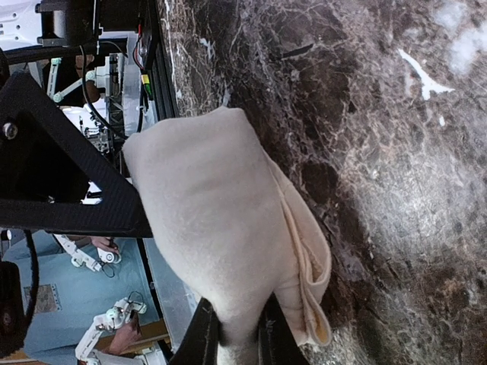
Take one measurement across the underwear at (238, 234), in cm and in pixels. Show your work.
Real size ~ 5.2 cm
Opposite edges: (172, 269), (303, 201)
Apparent size = sqrt((303 - 172)**2 + (269 - 201)**2) = 148 px
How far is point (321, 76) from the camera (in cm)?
8.0
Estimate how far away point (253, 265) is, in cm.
7.9
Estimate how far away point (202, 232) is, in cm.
8.0
